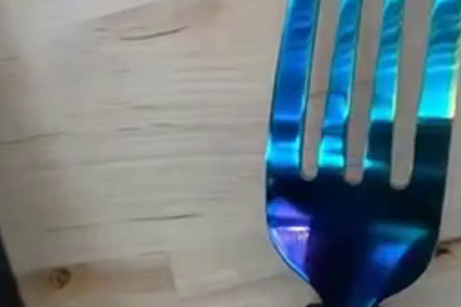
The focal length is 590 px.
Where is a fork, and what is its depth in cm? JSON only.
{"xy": [353, 233], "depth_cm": 9.0}
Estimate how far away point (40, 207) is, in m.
0.11
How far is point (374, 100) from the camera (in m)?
0.09
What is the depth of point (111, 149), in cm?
10.6
